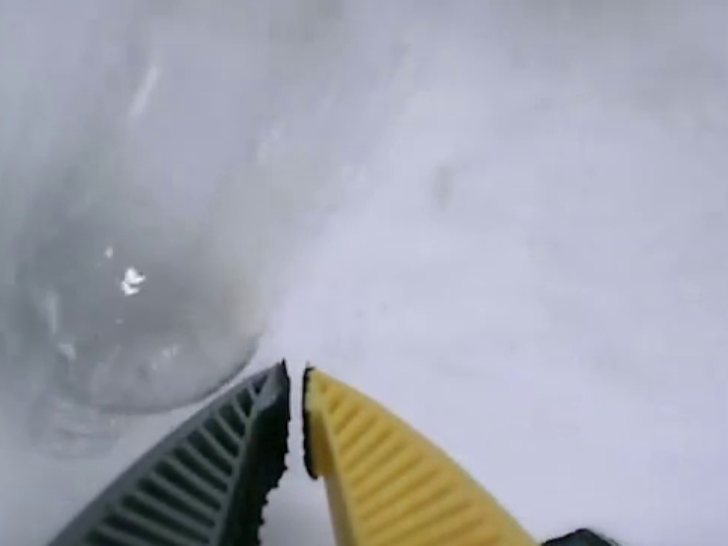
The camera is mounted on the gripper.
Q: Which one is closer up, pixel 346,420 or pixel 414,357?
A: pixel 346,420
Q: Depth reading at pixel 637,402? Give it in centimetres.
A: 15.3
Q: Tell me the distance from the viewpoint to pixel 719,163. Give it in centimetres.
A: 12.9
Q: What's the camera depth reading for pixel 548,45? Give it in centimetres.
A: 11.8
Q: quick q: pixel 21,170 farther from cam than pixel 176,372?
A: No.
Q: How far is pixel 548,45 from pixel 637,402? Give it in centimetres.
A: 8.1
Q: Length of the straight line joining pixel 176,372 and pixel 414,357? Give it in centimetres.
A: 5.0
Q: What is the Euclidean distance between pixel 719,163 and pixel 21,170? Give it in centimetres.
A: 12.8
